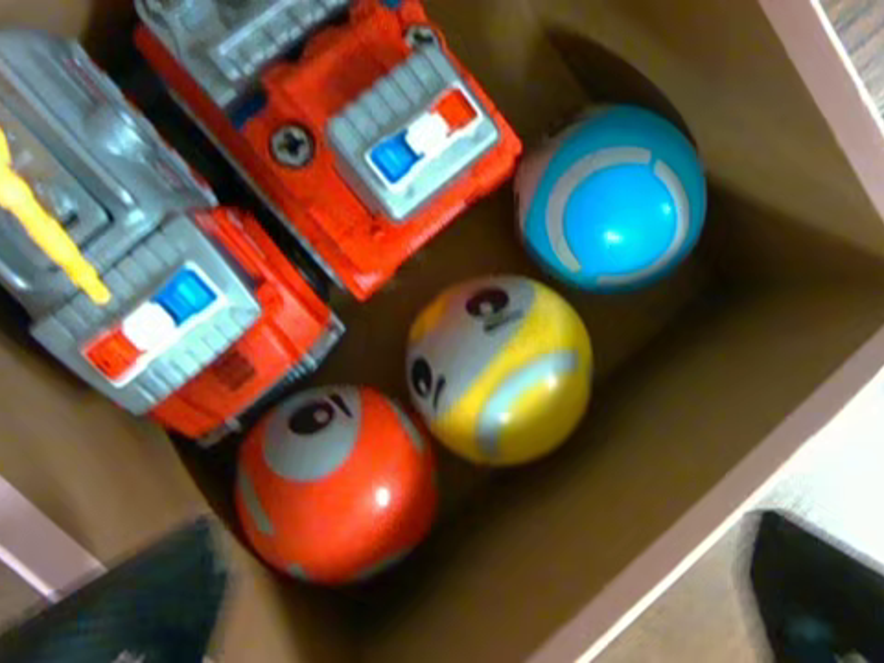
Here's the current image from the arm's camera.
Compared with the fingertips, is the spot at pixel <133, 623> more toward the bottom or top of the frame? bottom
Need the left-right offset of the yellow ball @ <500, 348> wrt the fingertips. right by 0.3 centimeters
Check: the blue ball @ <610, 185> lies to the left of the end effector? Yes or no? no
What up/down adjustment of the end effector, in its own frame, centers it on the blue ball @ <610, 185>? up by 3.6 centimeters
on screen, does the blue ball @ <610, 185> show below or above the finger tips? above
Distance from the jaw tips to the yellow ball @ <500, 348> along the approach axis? 7.6 centimeters
